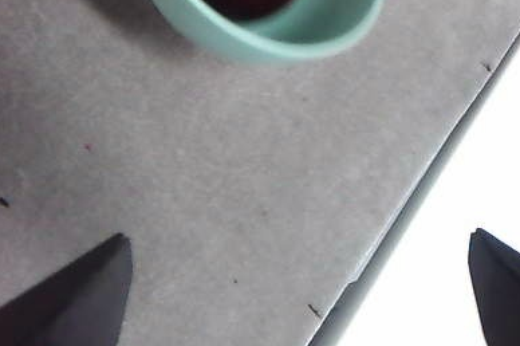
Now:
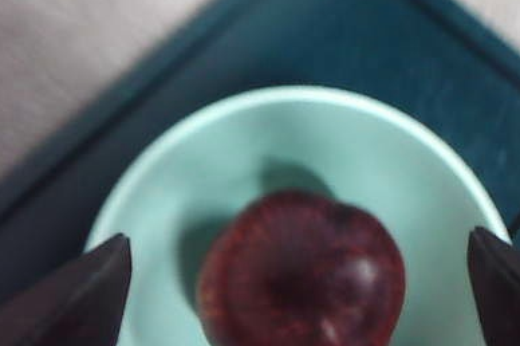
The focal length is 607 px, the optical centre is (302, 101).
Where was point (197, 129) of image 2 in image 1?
out of view
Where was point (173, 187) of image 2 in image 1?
out of view
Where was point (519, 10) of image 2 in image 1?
out of view
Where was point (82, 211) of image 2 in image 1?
out of view
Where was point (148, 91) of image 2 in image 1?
out of view
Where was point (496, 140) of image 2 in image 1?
out of view
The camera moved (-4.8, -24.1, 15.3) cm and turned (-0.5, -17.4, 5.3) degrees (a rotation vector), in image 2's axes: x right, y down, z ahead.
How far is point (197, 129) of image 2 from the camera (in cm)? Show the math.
In image 1: out of view, so can't triangulate
Depth by eye ≈ 19.1 cm
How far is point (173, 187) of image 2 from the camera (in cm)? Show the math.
In image 1: out of view, so can't triangulate
Depth by eye ≈ 20.2 cm
